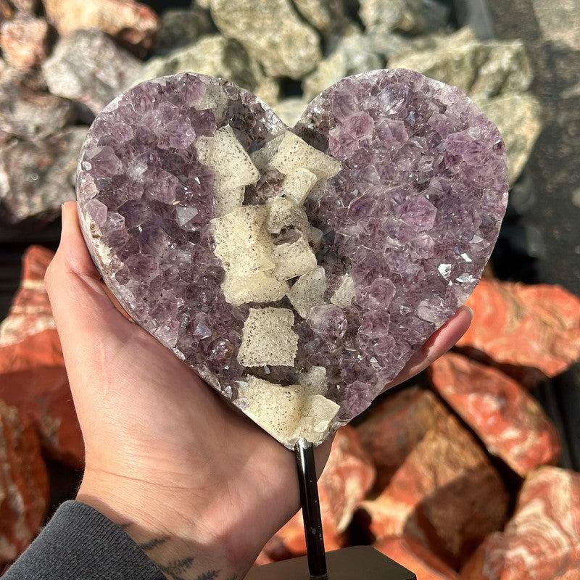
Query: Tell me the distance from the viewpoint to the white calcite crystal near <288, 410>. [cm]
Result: 31.1 centimetres
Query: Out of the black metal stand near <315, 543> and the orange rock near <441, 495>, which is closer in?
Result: The black metal stand
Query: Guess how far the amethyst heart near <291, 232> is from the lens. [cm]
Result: 32.1 centimetres
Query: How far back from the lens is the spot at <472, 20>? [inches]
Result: 23.1 inches
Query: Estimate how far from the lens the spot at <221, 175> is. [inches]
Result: 12.6 inches
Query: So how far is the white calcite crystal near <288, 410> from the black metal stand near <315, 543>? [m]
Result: 0.051 metres
